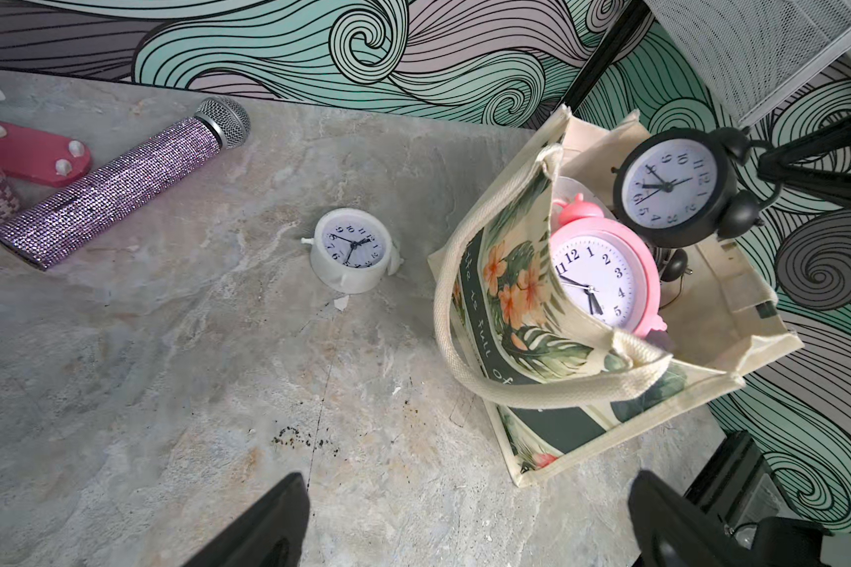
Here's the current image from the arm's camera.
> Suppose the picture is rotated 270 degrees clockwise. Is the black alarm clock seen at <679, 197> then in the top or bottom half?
top
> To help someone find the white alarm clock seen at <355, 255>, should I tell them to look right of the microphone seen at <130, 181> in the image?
yes
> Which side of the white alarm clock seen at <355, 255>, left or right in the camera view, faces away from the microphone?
right
